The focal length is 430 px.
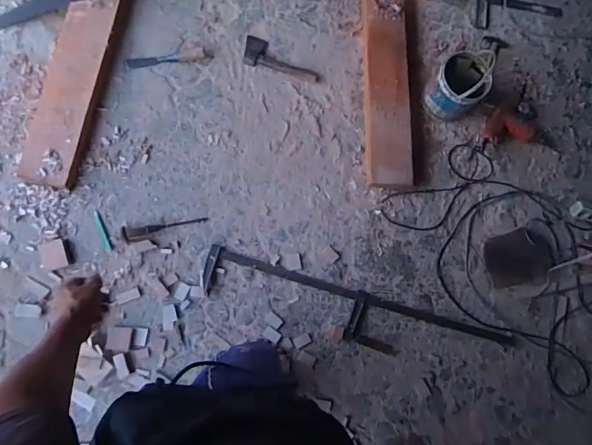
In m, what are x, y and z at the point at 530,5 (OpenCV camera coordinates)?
(0.946, -0.873, 1.728)

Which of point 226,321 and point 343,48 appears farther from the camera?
point 343,48

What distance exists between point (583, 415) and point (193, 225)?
1.509 meters

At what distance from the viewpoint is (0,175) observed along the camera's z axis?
138.0cm

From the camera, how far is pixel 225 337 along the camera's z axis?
1410 mm

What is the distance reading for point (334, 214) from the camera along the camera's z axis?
151.8cm

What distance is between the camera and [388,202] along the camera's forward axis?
1549 millimetres

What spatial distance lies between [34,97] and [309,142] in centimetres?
93.4

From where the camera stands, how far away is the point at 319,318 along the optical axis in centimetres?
145.6

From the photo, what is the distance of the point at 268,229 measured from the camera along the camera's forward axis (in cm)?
148.4

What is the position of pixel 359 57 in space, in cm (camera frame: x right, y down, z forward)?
(23.8, -62.2, 161.4)

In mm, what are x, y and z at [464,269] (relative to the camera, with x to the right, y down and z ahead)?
(610, 170, 1555)

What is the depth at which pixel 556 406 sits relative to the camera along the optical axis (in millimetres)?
1506

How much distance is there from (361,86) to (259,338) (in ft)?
3.215

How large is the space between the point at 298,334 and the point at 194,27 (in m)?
1.157

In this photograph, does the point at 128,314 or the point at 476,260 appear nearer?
the point at 128,314

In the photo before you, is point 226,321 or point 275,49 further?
point 275,49

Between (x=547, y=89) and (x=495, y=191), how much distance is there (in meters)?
0.458

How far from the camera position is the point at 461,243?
1.564m

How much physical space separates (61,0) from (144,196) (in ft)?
2.375

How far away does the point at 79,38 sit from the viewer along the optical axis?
1.437 meters
